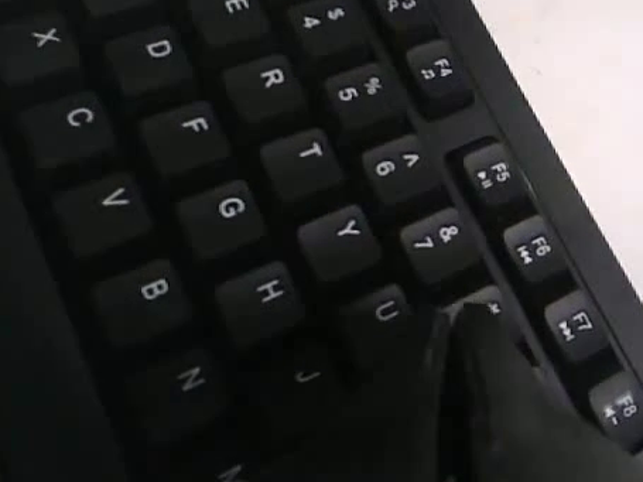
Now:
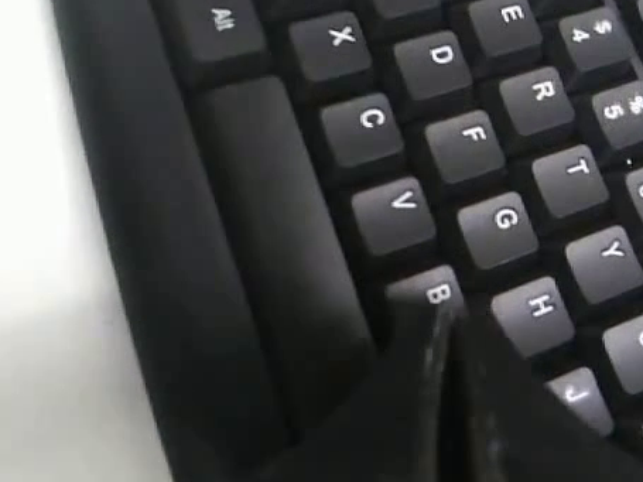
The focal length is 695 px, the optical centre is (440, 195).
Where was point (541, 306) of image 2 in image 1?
[271, 290]
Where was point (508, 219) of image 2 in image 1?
[233, 208]
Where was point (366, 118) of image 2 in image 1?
[73, 117]
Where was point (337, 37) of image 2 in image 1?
[41, 39]
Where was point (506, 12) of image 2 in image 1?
[230, 3]
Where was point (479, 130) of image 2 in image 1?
[201, 121]
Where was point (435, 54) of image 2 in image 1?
[152, 48]
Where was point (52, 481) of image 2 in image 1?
out of view
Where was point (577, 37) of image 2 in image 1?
[307, 24]
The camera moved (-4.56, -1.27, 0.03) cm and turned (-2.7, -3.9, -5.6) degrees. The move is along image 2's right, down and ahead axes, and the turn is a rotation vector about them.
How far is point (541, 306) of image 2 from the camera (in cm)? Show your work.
Match in image 1: (271, 290)
Lens distortion: small
With the camera's turn undone = (271, 290) rotated by (2.7, 3.9, 5.6) degrees = (314, 241)
Shift in x = 314 - 541 = -227 px
Pixels from centre = 314 - 440 = -126 px
Depth = (focal length * move right - pixels from centre * move ahead) / shift = (695 * (-4.56) - (-126) * 0.03) / (-227) = (-3169.2 - (-3.78)) / (-227) = -3165.42 / (-227) = 13.9 cm
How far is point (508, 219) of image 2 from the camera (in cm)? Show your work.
Match in image 1: (233, 208)
Lens distortion: small
With the camera's turn undone = (233, 208) rotated by (2.7, 3.9, 5.6) degrees = (285, 158)
Shift in x = 285 - 508 = -223 px
Pixels from centre = 285 - 440 = -155 px
Depth = (focal length * move right - pixels from centre * move ahead) / shift = (695 * (-4.56) - (-155) * 0.03) / (-223) = (-3169.2 - (-4.65)) / (-223) = -3164.55 / (-223) = 14.2 cm
